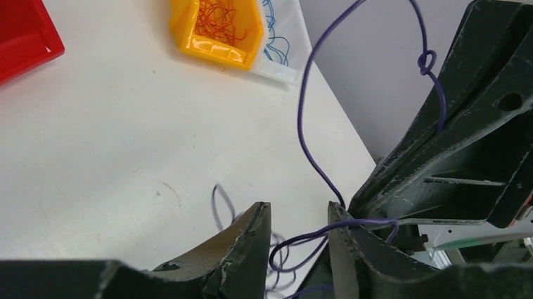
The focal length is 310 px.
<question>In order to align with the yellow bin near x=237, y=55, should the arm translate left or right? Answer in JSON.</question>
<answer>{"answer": "left"}</answer>
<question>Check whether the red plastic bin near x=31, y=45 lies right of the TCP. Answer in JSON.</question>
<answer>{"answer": false}</answer>
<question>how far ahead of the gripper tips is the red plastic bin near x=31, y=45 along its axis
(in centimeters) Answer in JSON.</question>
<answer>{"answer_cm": 18}</answer>
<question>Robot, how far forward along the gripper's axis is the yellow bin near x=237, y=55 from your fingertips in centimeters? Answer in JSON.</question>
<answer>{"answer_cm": 36}</answer>
